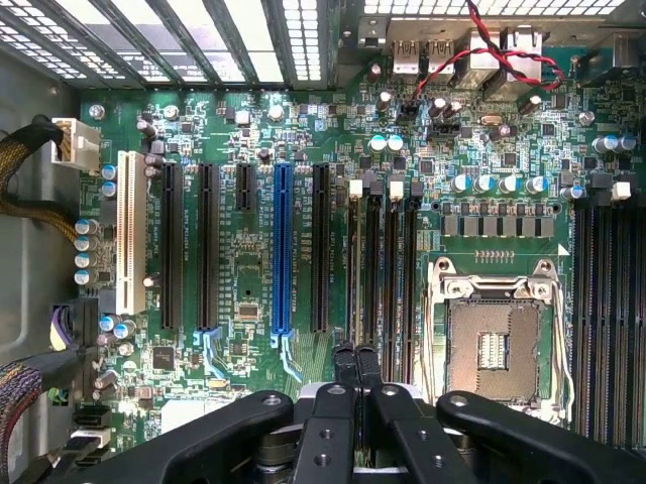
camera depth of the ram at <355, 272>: 0.216 meters
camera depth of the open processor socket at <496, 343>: 0.216 meters
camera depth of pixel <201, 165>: 0.211 meters
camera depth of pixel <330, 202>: 0.218 meters
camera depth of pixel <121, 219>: 0.205 meters
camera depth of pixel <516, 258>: 0.217 meters
